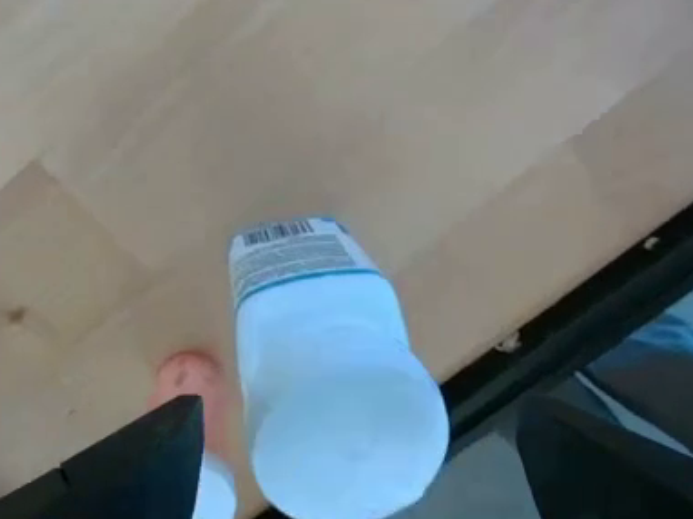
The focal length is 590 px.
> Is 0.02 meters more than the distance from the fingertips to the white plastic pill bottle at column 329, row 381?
Yes.
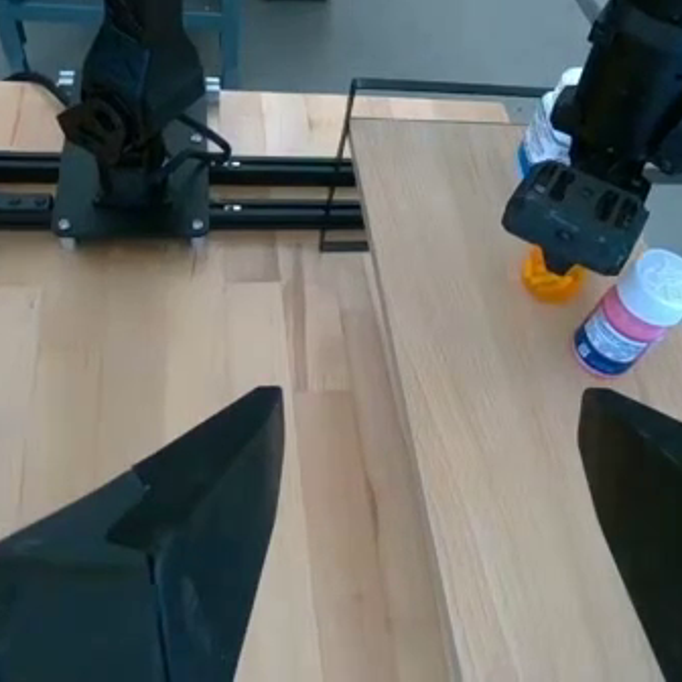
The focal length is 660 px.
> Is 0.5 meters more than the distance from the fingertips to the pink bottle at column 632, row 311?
Yes.
